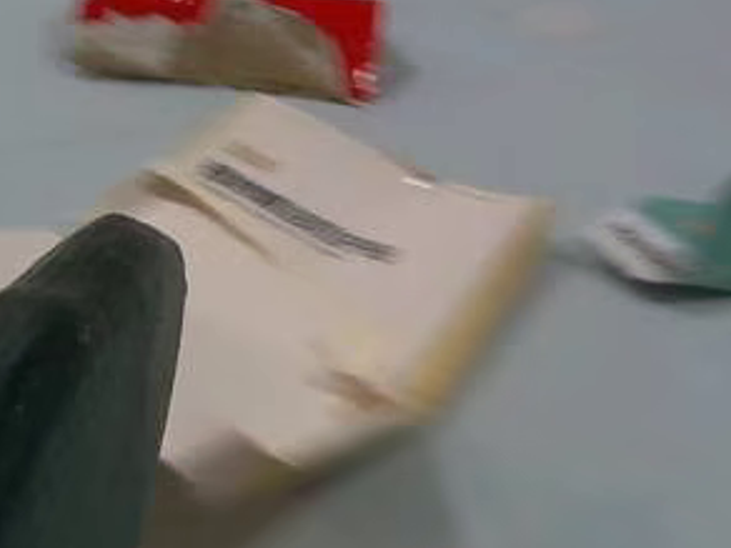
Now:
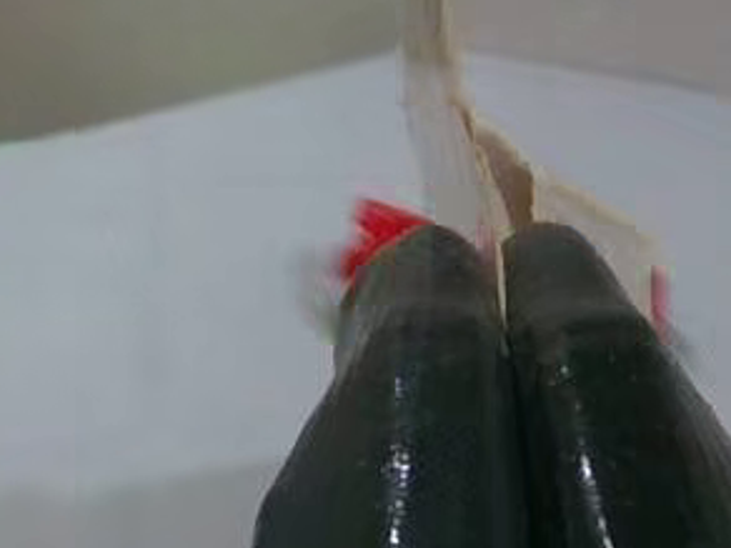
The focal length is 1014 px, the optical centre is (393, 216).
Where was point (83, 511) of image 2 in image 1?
out of view
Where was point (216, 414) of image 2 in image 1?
out of view
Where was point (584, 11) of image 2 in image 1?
out of view
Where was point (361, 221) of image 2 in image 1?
out of view
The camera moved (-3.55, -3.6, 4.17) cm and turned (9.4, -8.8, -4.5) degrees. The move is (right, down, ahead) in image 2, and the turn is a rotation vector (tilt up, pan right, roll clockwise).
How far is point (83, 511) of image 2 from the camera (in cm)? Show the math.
Same point in image 1: out of view, so can't triangulate
Estimated depth ~ 24.4 cm
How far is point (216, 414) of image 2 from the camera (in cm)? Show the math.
Same point in image 1: out of view, so can't triangulate
Estimated depth ~ 29.0 cm
